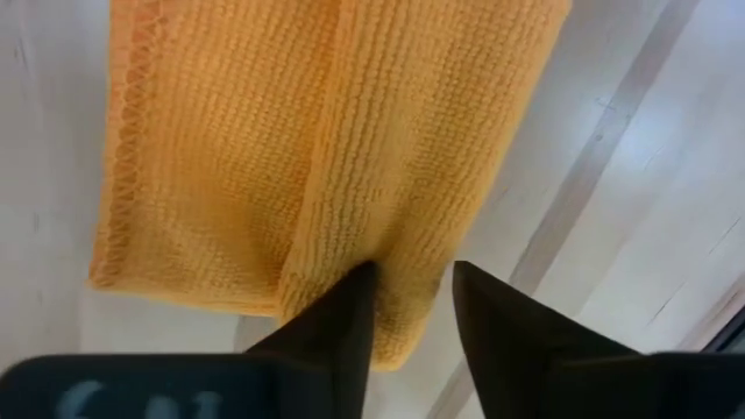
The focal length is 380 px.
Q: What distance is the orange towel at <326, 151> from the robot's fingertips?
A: 1.8 inches
